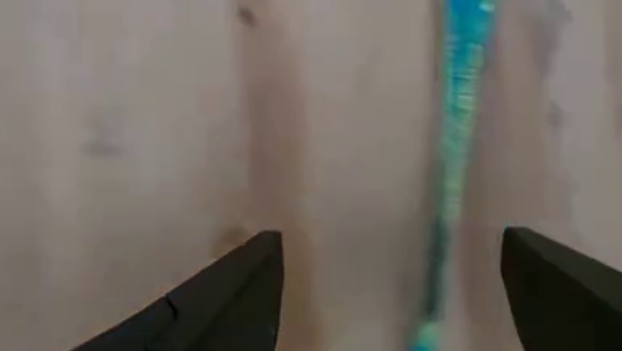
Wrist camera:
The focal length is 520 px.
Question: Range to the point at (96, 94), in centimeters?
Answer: ~11.9 cm

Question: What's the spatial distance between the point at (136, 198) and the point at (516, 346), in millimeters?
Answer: ~97 mm

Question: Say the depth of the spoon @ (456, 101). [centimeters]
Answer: ~12.5 cm

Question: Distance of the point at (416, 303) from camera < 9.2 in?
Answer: Yep

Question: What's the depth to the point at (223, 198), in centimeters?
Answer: ~12.2 cm

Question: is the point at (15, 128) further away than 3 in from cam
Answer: Yep

